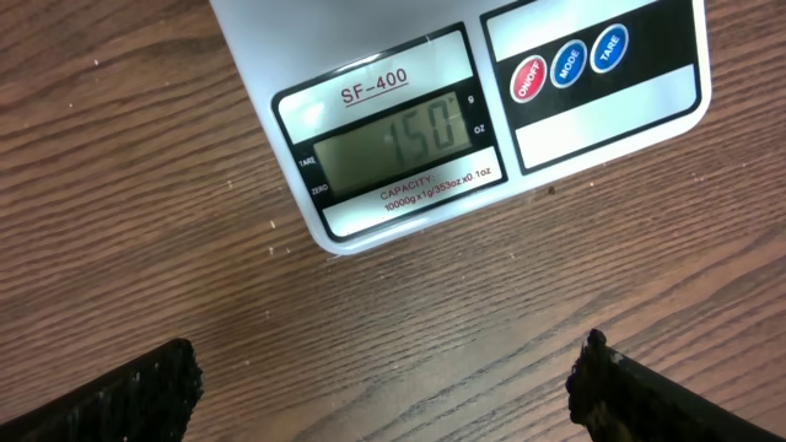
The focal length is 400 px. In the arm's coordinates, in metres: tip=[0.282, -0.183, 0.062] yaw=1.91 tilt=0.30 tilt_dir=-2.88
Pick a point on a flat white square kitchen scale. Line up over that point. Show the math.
Flat white square kitchen scale: at (405, 135)
Spot straight below the gripper: (389, 277)
Error right in the picture ≈ 0.005 m
Error up in the picture ≈ 0.057 m
Picture right, in the arm's axes = (cos(yaw), sin(yaw)) = (cos(1.91), sin(1.91)) = (-0.333, 0.943)
Picture up, in the arm's axes = (-sin(yaw), cos(yaw)) = (-0.943, -0.333)
Move = error right × picture right + error up × picture up = 0.005 × (-0.333, 0.943) + 0.057 × (-0.943, -0.333) = (-0.055, -0.014) m
Target = tip + move = (0.282, -0.183) + (-0.055, -0.014) = (0.227, -0.197) m
Length of the move = √((-0.055)² + (-0.014)²) = 0.057 m
Lined up to begin with (within 0.02 m)? 0.057 ≥ 0.02, so no
